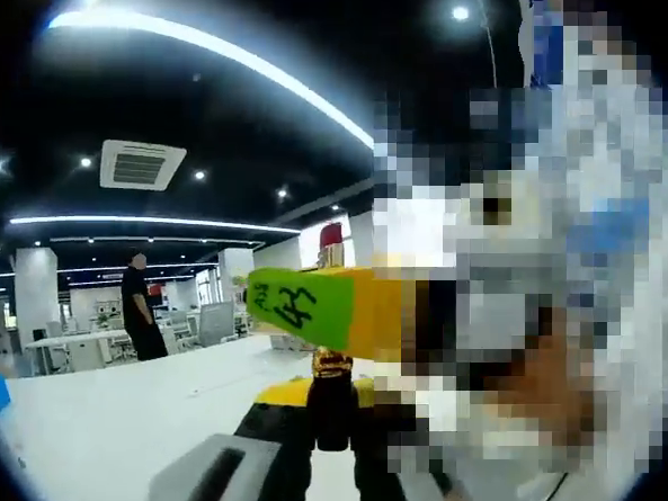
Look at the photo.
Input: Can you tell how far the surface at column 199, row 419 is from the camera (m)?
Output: approximately 0.32 metres
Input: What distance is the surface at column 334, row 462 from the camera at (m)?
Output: approximately 0.21 metres
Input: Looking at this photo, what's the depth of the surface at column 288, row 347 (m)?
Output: approximately 0.88 metres
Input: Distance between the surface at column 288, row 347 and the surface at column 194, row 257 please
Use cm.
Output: approximately 614 centimetres
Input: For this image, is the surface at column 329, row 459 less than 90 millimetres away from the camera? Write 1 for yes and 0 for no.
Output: 0
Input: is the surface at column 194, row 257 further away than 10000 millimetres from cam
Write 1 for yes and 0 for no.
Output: 0
